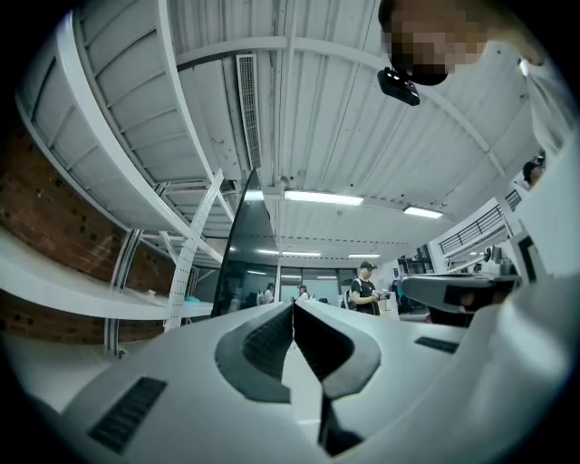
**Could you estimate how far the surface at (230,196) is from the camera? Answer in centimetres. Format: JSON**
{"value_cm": 200.7}

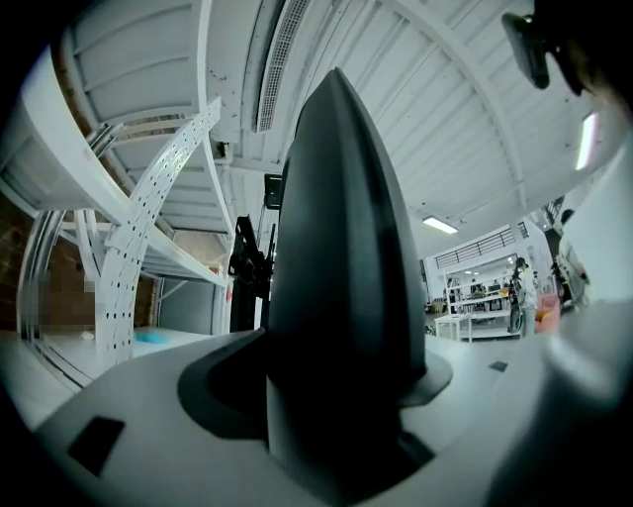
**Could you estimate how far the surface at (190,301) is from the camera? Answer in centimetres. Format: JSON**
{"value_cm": 94.2}

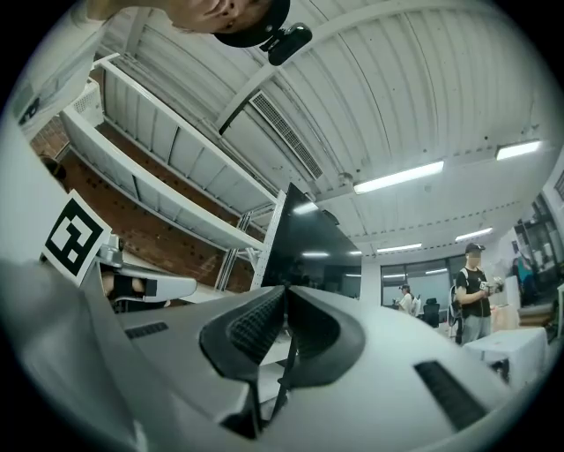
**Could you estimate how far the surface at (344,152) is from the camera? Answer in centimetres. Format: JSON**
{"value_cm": 159.0}

